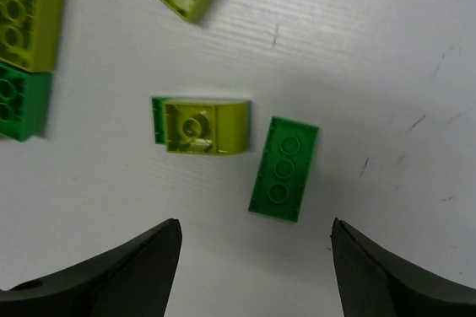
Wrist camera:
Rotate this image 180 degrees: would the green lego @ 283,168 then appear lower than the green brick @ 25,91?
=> No
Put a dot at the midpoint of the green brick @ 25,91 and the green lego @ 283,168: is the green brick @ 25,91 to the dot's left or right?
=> Left
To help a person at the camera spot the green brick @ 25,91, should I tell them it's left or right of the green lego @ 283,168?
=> Left
